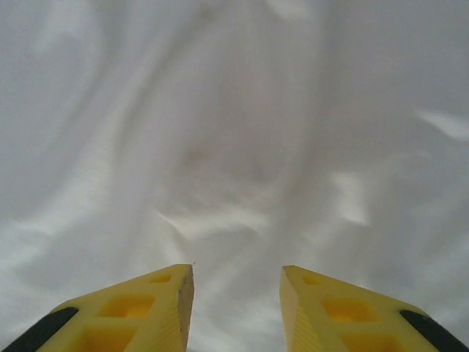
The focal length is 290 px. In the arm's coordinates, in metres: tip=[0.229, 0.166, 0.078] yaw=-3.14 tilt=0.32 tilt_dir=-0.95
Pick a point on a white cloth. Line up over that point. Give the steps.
White cloth: pixel (239, 138)
Where the gripper would land: (258, 215)
Error right in the picture ≈ -0.010 m
Error up in the picture ≈ 0.041 m
Picture right, in the arm's axes = (cos(yaw), sin(yaw)) = (cos(-3.14), sin(-3.14)) = (-1.000, -0.002)
Picture up, in the arm's axes = (-sin(yaw), cos(yaw)) = (0.002, -1.000)
Move = error right * picture right + error up * picture up = -0.010 * (-1.000, -0.002) + 0.041 * (0.002, -1.000) = (0.010, -0.041) m
Goal = tip + move = (0.229, 0.166) + (0.010, -0.041) = (0.239, 0.125) m
Distance to move = sqrt(0.010^2 + (-0.041)^2) = 0.042 m
Already lined up (within 0.02 m)? 0.042 >= 0.02, so no
